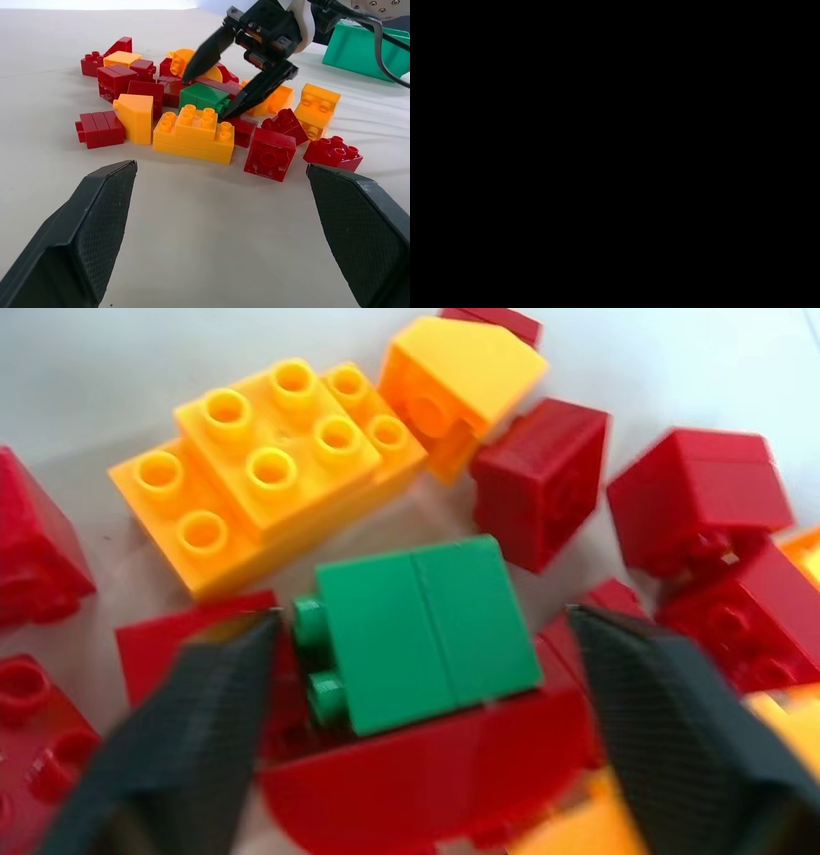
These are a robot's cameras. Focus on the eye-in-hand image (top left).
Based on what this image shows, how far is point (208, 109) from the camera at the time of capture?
0.212m

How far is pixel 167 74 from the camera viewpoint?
0.301 m

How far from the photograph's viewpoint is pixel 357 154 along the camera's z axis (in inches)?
8.30

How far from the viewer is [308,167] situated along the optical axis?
10.5 centimetres

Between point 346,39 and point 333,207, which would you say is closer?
point 333,207

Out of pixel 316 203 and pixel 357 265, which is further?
pixel 316 203

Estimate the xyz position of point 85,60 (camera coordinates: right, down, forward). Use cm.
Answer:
(-14.1, -11.2, 29.6)

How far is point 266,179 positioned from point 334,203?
0.116m

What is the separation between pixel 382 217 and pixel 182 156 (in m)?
0.158

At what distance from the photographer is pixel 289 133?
0.748 ft

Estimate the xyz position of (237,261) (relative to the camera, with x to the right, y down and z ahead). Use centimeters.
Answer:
(1.7, 5.6, 13.2)

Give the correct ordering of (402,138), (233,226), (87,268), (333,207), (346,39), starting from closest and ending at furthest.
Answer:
(87,268), (333,207), (233,226), (402,138), (346,39)

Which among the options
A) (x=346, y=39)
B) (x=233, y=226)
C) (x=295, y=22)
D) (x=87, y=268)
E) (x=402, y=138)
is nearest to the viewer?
(x=87, y=268)

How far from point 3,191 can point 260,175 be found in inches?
6.81

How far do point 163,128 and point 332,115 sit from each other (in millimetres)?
162

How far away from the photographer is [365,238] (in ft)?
0.220

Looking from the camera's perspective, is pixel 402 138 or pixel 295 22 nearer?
pixel 295 22

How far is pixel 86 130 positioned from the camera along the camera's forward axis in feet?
0.614

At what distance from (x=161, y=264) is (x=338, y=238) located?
0.269ft

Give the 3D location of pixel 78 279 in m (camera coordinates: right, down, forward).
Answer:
(-0.030, 0.030, 0.060)

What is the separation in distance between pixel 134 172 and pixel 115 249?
0.031m

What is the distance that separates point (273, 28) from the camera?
0.677ft

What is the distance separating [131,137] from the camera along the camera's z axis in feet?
0.686
